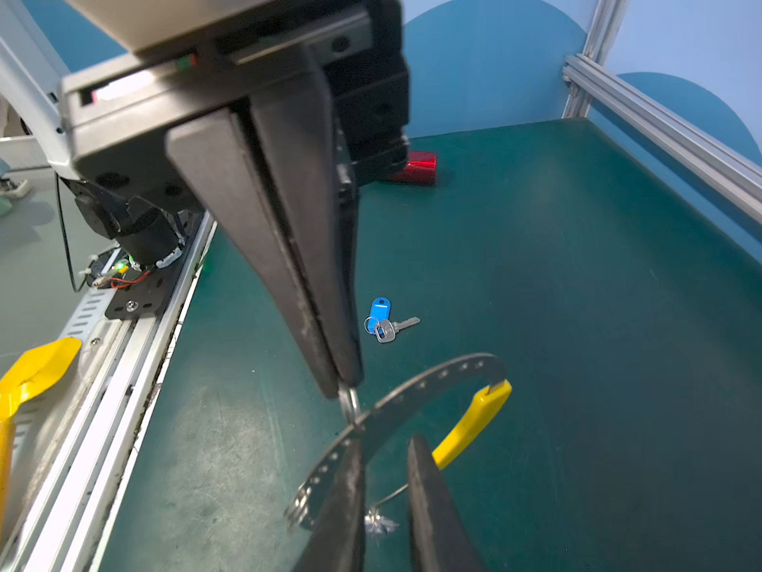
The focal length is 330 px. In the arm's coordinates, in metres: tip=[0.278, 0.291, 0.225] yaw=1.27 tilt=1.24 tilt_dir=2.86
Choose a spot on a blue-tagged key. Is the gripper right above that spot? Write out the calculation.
Blue-tagged key: pixel (379, 314)
Where the gripper would land: (388, 555)
Offset right in the picture ≈ -0.009 m
Offset up in the picture ≈ 0.211 m
Picture right, in the arm's axes = (cos(yaw), sin(yaw)) = (cos(1.27), sin(1.27)) = (0.296, 0.955)
Picture up, in the arm's axes = (-sin(yaw), cos(yaw)) = (-0.955, 0.296)
Move = offset right * picture right + offset up * picture up = -0.009 * (0.296, 0.955) + 0.211 * (-0.955, 0.296) = (-0.204, 0.054) m
New position = tip + move = (0.278, 0.291) + (-0.204, 0.054) = (0.074, 0.345) m
Length of the move = sqrt((-0.204)^2 + 0.054^2) = 0.211 m
Lined up (within 0.02 m)? 0.211 >= 0.02, so no
